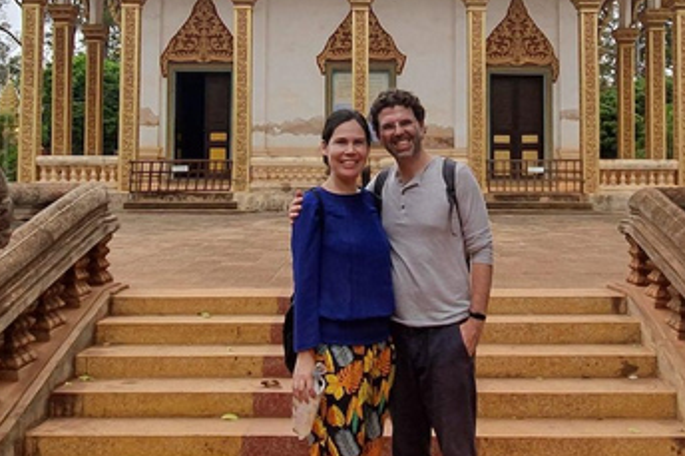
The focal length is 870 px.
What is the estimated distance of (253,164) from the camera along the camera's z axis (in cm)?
1530

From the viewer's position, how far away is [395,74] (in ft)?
57.7

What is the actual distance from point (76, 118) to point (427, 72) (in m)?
15.7

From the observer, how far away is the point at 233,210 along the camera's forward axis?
1482 centimetres

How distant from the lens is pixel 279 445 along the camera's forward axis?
414cm

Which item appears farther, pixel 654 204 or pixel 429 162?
pixel 654 204

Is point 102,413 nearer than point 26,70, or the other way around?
point 102,413

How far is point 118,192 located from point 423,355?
12.8m

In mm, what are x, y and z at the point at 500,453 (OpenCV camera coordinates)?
(727, 1023, 4153)

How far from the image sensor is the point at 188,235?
10319 millimetres

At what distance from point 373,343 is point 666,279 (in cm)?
251

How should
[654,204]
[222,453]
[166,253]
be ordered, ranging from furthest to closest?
[166,253], [654,204], [222,453]

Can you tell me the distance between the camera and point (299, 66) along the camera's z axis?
57.0 ft

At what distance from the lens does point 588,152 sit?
15457 millimetres

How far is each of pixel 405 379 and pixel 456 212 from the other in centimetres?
61

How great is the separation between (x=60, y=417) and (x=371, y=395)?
6.95ft

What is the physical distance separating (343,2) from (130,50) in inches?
186

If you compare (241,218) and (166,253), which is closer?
(166,253)

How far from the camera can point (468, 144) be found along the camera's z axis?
1570 cm

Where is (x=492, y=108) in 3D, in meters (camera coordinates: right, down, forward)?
(3.11, -2.49, 17.83)

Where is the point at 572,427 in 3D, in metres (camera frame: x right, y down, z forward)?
(1.11, 0.95, 4.34)

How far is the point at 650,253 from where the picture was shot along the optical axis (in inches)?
192

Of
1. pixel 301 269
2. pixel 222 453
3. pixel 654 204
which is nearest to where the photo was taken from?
pixel 301 269
